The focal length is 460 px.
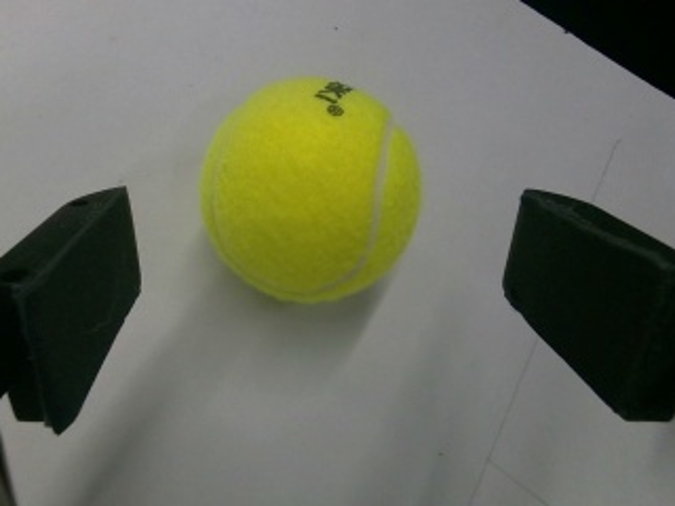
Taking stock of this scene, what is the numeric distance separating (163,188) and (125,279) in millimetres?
81

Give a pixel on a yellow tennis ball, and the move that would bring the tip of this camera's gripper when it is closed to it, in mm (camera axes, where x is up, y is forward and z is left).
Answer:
(311,188), offset (11, 4, 1)

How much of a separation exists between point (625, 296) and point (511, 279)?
0.092 feet

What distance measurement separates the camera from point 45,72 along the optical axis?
16.9 cm

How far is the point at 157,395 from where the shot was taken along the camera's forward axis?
0.134m

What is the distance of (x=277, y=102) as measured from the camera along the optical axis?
0.118 meters

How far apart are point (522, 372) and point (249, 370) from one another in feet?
0.338

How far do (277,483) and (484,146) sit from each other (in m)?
0.173

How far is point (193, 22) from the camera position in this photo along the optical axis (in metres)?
0.203

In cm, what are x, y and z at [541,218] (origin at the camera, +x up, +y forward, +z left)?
(0.7, 9.4, -4.0)

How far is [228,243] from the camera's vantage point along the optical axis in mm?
123

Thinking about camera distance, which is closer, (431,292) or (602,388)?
(602,388)

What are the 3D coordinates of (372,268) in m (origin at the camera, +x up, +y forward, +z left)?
(-0.004, 0.130, -0.009)

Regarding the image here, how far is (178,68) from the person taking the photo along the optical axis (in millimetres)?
190

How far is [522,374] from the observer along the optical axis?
17.9 centimetres

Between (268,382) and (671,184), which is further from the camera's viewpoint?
(671,184)

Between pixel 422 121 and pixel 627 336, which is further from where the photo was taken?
pixel 422 121

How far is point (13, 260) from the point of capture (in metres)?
0.067
